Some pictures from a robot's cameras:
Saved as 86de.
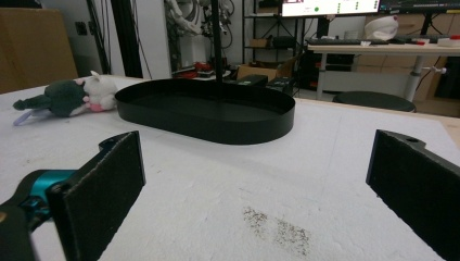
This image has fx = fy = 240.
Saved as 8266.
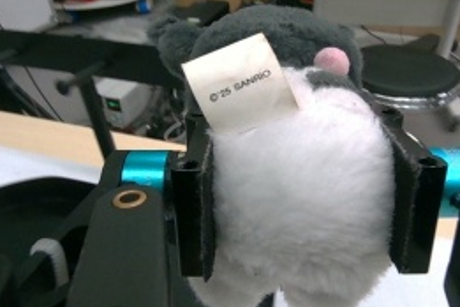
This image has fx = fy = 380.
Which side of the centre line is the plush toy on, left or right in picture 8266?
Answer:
Right.
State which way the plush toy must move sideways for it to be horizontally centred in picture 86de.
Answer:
Right.
